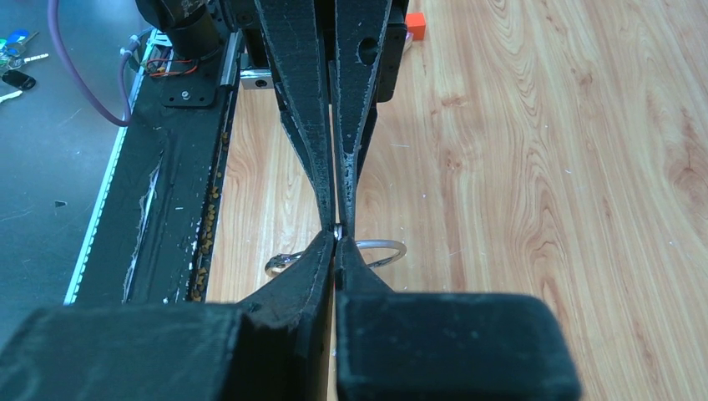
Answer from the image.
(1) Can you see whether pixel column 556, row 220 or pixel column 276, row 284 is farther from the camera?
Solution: pixel column 556, row 220
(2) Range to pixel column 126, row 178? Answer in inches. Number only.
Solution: 16.8
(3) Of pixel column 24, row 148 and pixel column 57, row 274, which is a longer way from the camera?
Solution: pixel column 24, row 148
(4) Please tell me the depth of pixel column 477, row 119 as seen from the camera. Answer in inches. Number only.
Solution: 17.8
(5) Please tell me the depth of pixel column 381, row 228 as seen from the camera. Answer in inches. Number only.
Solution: 15.7
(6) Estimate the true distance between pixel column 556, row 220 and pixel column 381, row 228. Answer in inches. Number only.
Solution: 7.7
